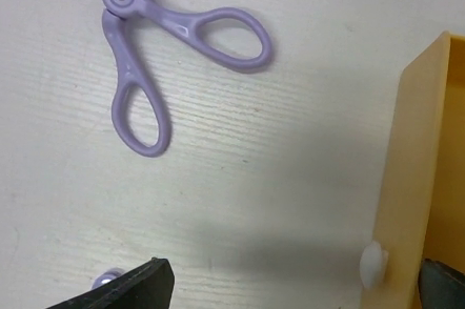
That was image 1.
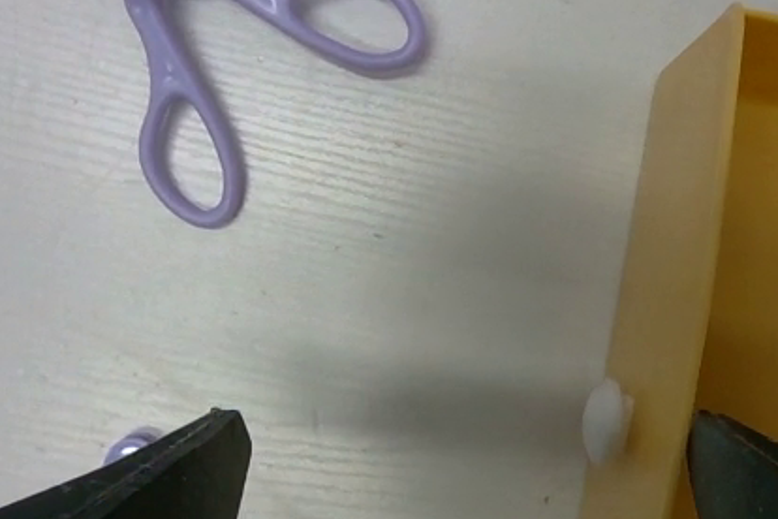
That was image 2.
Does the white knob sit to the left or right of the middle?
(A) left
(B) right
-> (B) right
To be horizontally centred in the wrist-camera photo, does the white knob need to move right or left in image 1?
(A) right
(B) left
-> (B) left
